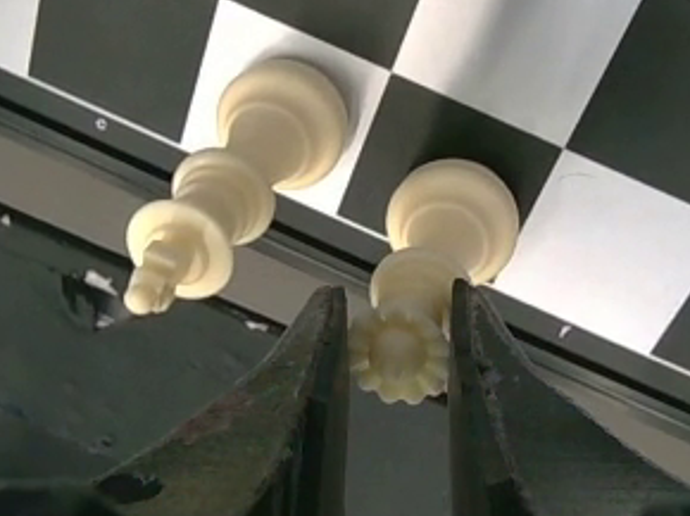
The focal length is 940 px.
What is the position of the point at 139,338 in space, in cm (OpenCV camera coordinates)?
(-5.4, 2.1, 25.4)

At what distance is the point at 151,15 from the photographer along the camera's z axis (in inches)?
7.16

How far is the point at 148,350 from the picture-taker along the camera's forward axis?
0.837 feet

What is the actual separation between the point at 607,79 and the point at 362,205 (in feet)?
0.184

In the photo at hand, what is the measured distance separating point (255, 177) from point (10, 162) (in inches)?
4.34

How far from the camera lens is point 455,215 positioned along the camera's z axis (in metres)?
0.166

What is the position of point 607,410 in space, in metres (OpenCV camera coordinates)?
(0.061, 0.035, 0.214)

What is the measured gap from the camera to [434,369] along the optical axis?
0.477 ft

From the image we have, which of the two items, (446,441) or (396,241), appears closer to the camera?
(396,241)

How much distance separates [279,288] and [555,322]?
0.073 metres

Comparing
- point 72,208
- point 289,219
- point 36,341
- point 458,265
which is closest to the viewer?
point 458,265

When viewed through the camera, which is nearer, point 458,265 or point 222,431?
point 222,431

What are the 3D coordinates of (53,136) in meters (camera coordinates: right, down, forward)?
(-0.062, -0.026, 0.203)

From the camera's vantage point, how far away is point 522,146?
173 millimetres

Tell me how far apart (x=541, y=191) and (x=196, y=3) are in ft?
0.247

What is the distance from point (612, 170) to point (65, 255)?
0.476ft

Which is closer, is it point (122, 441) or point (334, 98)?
point (334, 98)

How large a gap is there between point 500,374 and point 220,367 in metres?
0.155

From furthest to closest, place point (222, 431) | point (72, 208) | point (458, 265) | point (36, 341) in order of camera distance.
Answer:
point (36, 341), point (72, 208), point (458, 265), point (222, 431)

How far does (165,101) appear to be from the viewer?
0.628 ft

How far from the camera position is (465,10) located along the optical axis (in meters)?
0.163

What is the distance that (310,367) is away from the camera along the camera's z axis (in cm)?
10.8

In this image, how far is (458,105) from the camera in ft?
0.567
